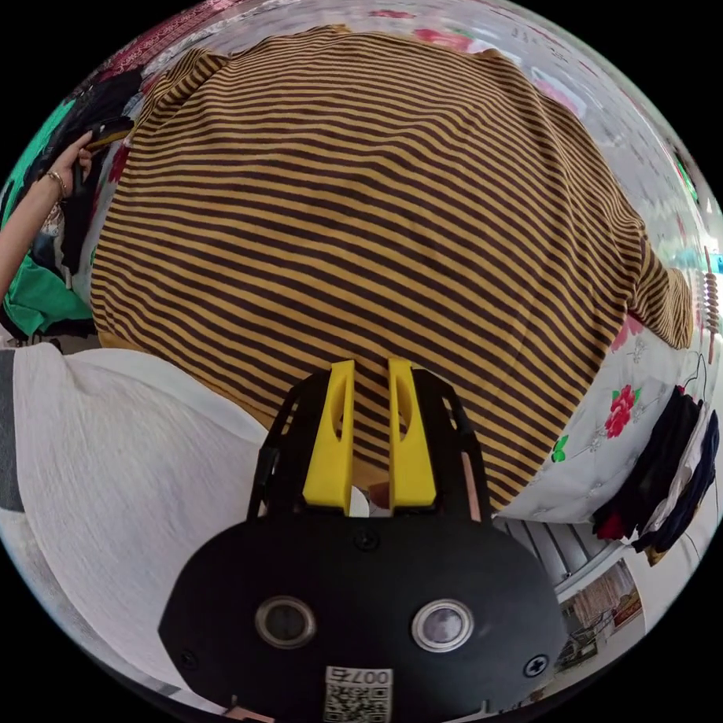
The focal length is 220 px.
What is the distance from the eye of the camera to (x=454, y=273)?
0.139m

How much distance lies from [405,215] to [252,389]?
16.9 centimetres

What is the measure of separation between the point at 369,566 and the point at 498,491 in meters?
0.213

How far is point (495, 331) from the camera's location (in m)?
0.146

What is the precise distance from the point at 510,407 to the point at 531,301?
3.50 inches

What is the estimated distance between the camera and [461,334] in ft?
0.482

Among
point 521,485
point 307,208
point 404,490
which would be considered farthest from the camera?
point 521,485

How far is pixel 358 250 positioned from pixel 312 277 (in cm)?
3.5

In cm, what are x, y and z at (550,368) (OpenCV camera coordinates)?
(16.5, 0.4, 15.1)

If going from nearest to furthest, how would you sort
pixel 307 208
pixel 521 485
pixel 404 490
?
pixel 404 490, pixel 307 208, pixel 521 485

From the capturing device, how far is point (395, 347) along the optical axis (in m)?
0.149

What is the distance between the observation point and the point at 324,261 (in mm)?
139

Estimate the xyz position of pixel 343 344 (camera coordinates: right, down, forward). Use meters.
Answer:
(-0.012, -0.012, 0.149)

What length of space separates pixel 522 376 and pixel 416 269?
122 millimetres

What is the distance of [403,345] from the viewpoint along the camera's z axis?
149 millimetres

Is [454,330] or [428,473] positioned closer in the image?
[428,473]

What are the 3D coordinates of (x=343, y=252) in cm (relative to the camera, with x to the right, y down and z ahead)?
(-1.2, -7.3, 13.7)

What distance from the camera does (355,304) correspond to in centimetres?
14.4

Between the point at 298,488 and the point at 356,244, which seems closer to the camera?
the point at 298,488

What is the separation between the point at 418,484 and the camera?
0.061 metres

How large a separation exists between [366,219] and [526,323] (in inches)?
5.67

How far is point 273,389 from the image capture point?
15.6cm
